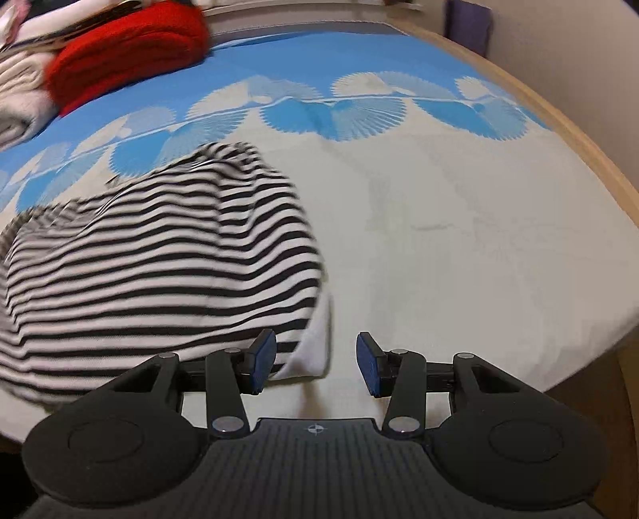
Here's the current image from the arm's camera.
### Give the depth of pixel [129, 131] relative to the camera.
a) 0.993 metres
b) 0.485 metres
b

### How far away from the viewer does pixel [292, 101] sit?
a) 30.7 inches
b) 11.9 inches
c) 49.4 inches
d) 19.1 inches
d

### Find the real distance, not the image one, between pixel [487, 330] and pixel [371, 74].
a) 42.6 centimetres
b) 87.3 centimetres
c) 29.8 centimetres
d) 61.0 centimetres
d

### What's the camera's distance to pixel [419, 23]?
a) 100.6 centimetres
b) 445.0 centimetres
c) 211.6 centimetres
a

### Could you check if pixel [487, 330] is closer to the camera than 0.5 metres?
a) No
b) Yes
b

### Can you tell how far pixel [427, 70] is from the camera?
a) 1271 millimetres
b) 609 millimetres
b

